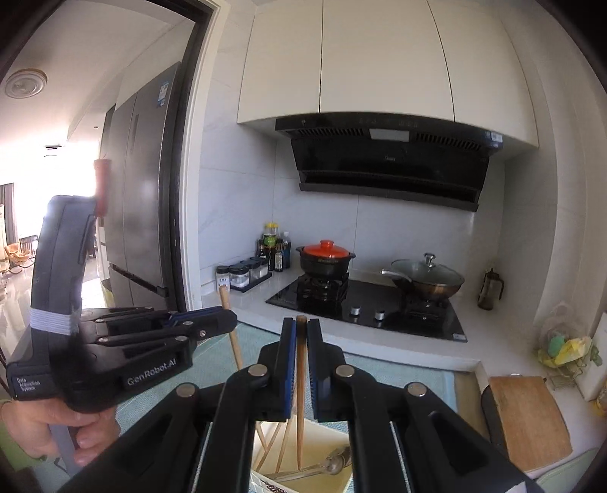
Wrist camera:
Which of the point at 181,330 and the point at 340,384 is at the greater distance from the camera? The point at 181,330.
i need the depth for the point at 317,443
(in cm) ~30.0 cm.
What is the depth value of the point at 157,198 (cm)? ~80.1 cm.
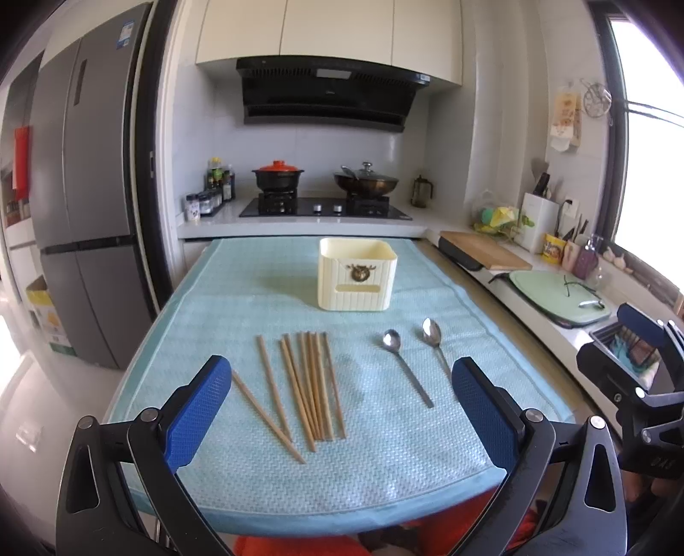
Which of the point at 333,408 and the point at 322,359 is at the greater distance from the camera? The point at 322,359.
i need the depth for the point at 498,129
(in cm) ~95.5 cm.
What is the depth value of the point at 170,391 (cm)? ~33.0 cm.
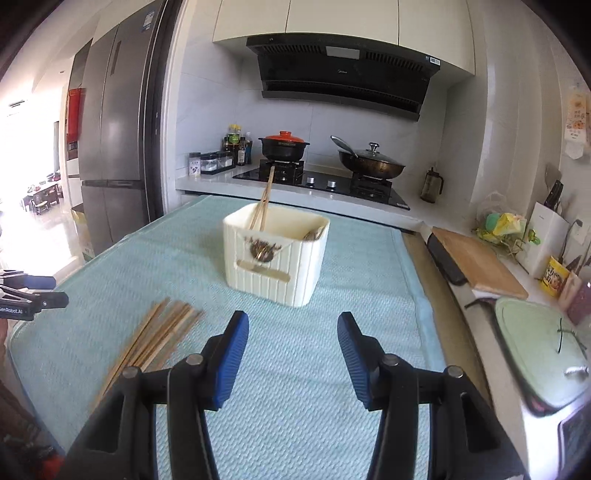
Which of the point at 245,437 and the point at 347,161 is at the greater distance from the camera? The point at 347,161.
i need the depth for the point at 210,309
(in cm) ~34.9 cm.
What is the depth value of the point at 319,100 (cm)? ~101.7 cm.
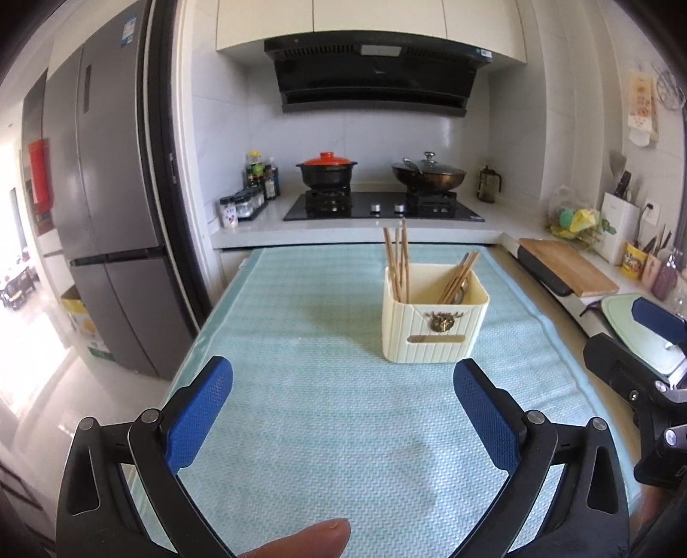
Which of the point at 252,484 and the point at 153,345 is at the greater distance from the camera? The point at 153,345.
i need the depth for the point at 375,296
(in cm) ~60.0 cm.
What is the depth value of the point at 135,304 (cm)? ~92.9 cm.
